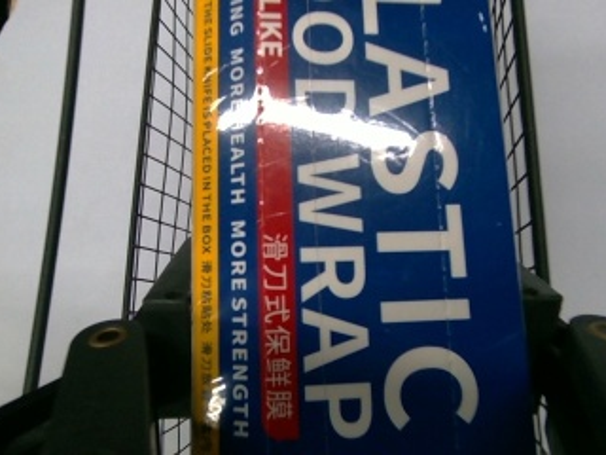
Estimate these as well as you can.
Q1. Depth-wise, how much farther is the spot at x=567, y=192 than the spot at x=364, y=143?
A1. 5.1 in

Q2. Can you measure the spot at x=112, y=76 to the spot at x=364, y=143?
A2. 10.8 in

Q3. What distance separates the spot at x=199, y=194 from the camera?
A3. 2.5 in

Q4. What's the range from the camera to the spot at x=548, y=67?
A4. 8.0 in

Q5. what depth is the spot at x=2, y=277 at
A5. 10.9 in

